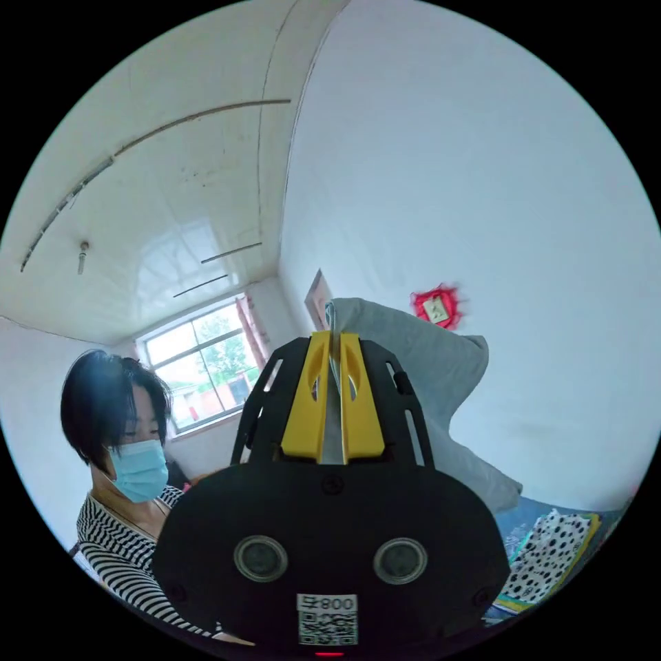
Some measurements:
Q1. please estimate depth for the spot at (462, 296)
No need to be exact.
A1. 0.6 m.

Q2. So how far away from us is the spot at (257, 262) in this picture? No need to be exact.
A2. 2.8 m.

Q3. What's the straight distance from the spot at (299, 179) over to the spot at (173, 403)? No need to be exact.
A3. 4.3 m.

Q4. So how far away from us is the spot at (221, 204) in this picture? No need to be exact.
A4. 1.4 m.

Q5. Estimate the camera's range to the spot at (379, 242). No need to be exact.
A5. 0.9 m.

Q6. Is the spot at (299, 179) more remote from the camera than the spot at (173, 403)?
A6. Nope.

